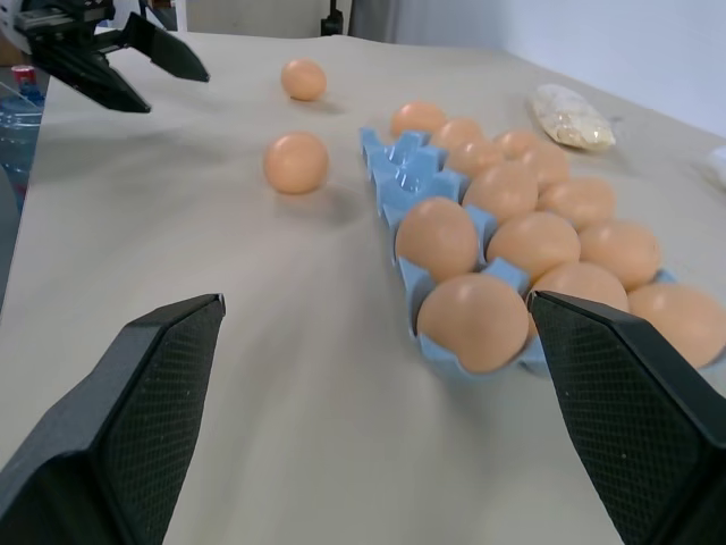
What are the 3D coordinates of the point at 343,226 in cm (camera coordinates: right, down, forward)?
(-0.9, -2.7, 28.7)

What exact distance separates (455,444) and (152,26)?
375mm

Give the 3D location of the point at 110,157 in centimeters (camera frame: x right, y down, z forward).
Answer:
(-18.1, -8.2, 32.7)

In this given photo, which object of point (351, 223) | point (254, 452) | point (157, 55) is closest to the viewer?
point (254, 452)

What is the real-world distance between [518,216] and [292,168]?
0.484ft

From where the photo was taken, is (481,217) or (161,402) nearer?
(161,402)

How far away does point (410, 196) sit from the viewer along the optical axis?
28.5 cm

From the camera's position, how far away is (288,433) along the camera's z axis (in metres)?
0.163

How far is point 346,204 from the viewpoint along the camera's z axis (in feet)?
1.021

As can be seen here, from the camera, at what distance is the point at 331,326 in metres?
0.211

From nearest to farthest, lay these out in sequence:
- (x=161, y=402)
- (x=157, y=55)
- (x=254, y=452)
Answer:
(x=161, y=402) < (x=254, y=452) < (x=157, y=55)

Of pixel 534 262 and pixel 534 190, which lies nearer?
pixel 534 262

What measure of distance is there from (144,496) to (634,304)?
217mm

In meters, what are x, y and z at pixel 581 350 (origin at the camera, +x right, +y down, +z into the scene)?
(0.041, 0.015, 0.082)

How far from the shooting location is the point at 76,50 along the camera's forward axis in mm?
286

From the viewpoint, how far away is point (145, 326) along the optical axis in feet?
0.242

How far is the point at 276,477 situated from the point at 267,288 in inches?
3.99

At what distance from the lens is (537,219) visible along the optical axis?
0.235 m

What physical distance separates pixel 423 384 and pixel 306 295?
7.5 centimetres

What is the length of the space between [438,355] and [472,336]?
0.016 m

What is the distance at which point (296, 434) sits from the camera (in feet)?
0.533

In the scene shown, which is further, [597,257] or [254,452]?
[597,257]

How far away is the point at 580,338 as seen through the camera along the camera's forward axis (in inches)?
3.25
